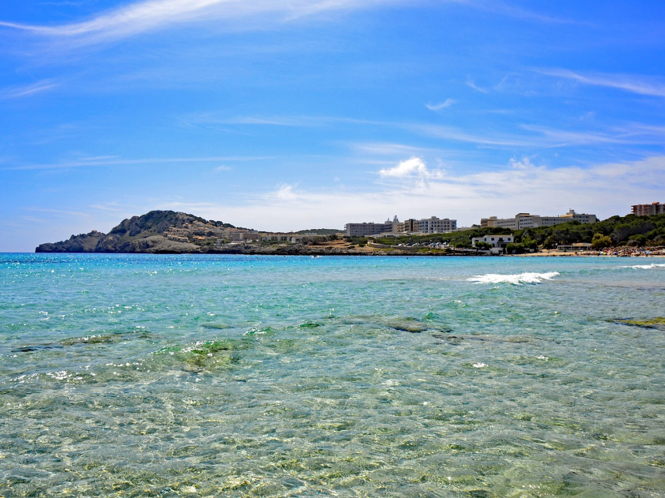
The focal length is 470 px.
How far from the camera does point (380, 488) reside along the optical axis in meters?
4.60

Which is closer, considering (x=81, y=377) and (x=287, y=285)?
(x=81, y=377)

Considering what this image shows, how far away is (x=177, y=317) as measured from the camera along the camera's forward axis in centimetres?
1729

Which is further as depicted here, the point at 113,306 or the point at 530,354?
the point at 113,306

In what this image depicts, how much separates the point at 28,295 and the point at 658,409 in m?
28.2

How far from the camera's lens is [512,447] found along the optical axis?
554 cm

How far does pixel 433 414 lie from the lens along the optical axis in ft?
22.0

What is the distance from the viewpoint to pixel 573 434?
5.90 m

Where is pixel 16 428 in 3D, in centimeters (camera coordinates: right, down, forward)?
(-420, 239, 629)

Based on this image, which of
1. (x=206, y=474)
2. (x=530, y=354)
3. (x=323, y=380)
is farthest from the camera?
(x=530, y=354)

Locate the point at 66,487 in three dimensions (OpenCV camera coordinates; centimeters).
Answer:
(-263, 237, 468)

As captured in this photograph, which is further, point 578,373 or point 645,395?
point 578,373

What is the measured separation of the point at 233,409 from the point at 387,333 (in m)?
7.48

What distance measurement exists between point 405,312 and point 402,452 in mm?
13171

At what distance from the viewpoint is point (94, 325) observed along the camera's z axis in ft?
49.9

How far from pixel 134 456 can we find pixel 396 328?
1009 cm

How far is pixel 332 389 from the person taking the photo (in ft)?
26.2

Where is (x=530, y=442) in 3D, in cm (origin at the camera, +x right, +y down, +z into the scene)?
(243, 237, 567)

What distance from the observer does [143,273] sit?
5239 centimetres

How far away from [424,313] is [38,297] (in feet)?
66.1

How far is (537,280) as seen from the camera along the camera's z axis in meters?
37.7

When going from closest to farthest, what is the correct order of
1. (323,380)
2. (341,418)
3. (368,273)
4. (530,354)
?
1. (341,418)
2. (323,380)
3. (530,354)
4. (368,273)

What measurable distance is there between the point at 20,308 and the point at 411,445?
19659 mm
